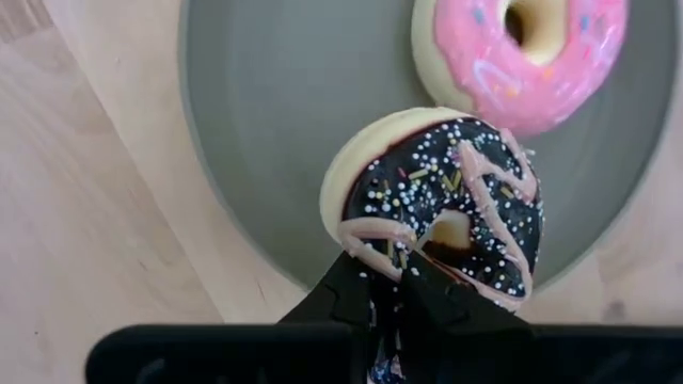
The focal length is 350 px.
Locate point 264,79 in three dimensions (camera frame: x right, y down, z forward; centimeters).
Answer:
(-3.1, -4.5, 13.5)

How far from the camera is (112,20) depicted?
0.428 feet

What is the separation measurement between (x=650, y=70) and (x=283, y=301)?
0.21m

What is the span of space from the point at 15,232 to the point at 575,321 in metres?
0.27

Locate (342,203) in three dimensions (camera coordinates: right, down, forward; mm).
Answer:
(-1, 2, 90)

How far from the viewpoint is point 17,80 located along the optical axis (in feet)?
0.42

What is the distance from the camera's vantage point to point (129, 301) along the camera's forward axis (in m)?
0.15

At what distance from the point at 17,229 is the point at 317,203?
0.12 m

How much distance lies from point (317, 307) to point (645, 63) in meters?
0.20

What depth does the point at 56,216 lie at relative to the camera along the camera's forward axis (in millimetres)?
136

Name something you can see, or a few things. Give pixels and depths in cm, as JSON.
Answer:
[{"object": "pink donut", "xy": [524, 53], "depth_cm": 12.9}, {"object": "grey plate", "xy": [267, 127], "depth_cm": 13.7}, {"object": "chocolate sprinkled donut", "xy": [438, 203], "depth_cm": 9.0}]

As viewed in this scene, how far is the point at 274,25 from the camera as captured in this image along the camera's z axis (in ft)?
0.44

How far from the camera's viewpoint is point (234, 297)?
154 mm

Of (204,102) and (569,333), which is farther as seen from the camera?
(204,102)

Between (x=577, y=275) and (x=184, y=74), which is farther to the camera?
(x=577, y=275)

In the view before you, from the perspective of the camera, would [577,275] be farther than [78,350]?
Yes

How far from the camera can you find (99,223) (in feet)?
0.46

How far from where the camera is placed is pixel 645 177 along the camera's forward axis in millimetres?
167
